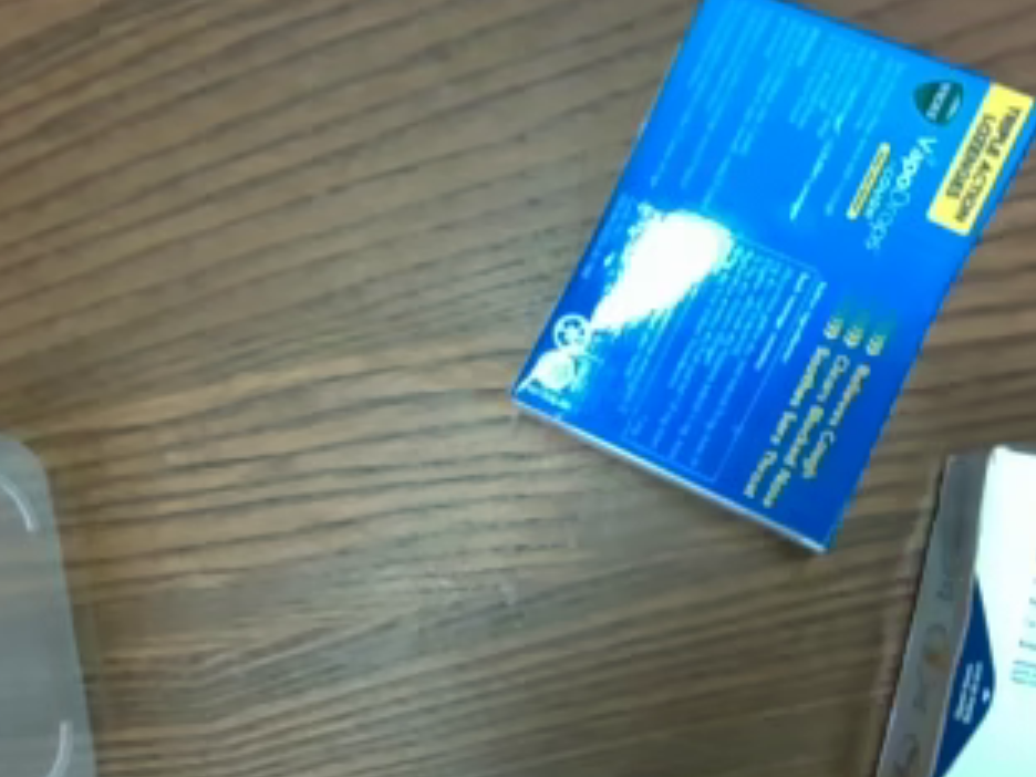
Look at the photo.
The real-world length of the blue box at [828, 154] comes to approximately 4 in.
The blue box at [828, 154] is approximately 3 in in width.
